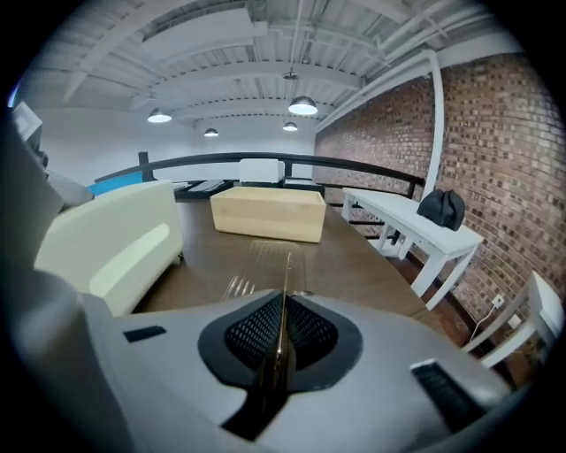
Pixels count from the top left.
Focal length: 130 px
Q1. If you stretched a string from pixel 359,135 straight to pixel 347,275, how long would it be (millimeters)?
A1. roughly 3384 mm

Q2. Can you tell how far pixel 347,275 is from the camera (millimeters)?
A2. roughly 192 mm

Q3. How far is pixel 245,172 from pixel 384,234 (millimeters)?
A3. roughly 1378 mm

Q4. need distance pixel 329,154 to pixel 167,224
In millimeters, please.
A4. roughly 4558 mm

